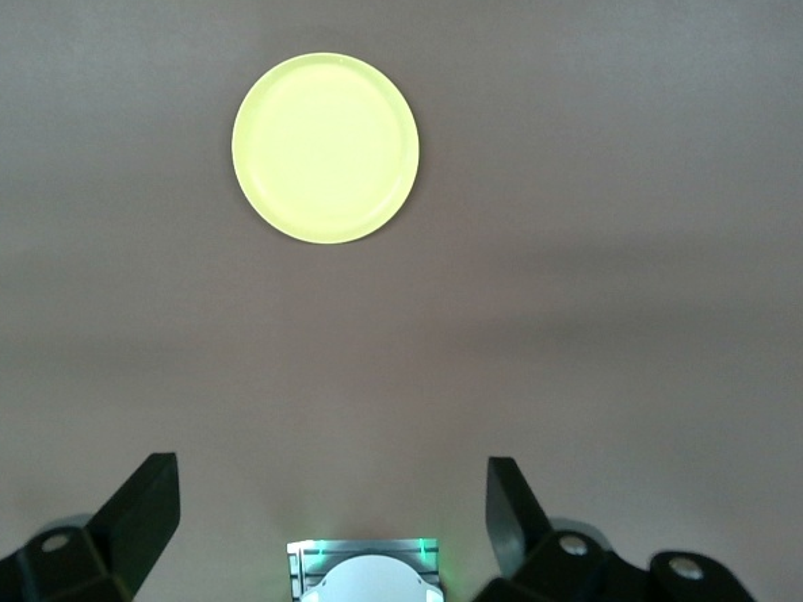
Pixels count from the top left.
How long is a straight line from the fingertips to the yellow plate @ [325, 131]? That's about 41.7 centimetres.
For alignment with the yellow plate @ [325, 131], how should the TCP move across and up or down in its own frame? Go 3.3 centimetres to the left and 16.4 centimetres up.
